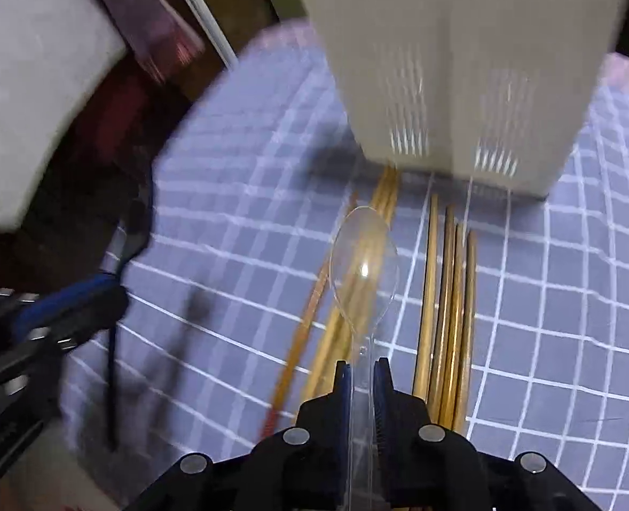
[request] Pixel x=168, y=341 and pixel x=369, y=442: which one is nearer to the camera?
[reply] Pixel x=369, y=442
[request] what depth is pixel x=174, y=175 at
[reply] About 306 mm
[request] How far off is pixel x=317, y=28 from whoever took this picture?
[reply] About 129 mm
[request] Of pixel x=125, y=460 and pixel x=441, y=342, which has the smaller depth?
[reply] Pixel x=441, y=342
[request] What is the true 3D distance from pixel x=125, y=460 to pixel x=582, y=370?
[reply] About 325 mm
